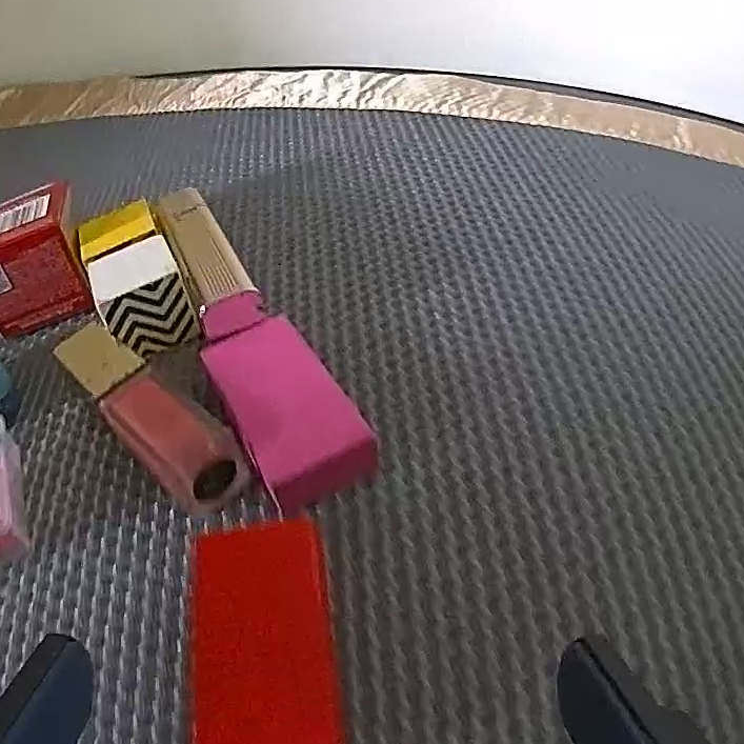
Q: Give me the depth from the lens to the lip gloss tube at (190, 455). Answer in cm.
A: 17.3 cm
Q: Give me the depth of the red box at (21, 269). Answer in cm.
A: 23.0 cm
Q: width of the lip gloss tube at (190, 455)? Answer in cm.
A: 2.1 cm
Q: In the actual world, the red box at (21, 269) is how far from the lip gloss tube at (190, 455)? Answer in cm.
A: 12.6 cm
